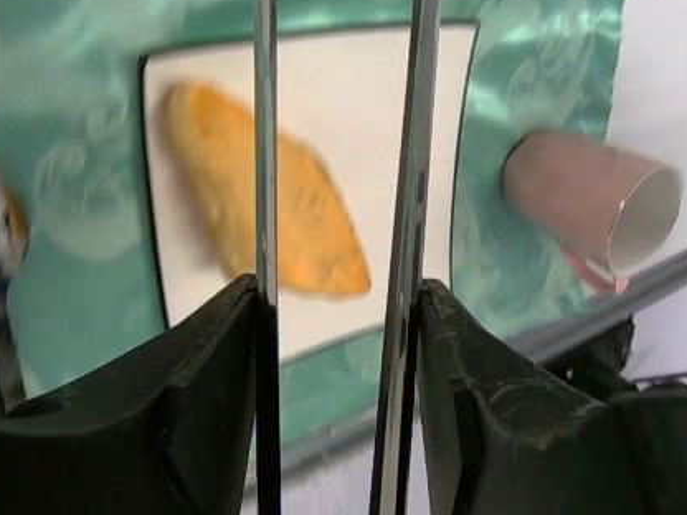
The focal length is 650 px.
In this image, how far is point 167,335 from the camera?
10.7cm

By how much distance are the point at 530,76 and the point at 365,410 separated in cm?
28.7

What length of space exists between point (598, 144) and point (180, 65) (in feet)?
0.99

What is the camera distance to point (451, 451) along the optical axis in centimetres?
8.8

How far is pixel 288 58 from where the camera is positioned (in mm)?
345

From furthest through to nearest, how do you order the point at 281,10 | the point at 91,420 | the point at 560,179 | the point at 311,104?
1. the point at 560,179
2. the point at 311,104
3. the point at 281,10
4. the point at 91,420

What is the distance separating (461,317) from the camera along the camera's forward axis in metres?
0.12

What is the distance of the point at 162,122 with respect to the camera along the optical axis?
31.9 centimetres

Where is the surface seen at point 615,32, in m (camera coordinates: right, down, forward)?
(0.216, -0.179, 0.497)

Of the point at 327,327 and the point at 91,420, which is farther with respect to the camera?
the point at 327,327

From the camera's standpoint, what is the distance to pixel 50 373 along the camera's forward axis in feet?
1.19

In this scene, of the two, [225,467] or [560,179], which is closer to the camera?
[225,467]

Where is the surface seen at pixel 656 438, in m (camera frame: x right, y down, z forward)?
(0.017, 0.010, 0.035)

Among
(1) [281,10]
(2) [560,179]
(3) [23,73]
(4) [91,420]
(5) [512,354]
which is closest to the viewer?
(4) [91,420]

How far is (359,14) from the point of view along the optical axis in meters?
0.37

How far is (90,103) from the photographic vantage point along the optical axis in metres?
0.31

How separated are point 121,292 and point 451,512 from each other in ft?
1.01

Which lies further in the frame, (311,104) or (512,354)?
(311,104)

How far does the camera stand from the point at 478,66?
1.432ft

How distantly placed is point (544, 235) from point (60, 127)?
1.328 feet

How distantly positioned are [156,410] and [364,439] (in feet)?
1.61

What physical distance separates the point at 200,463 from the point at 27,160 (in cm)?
25.9

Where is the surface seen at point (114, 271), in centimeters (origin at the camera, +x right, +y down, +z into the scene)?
(-12.4, 0.7, 35.7)
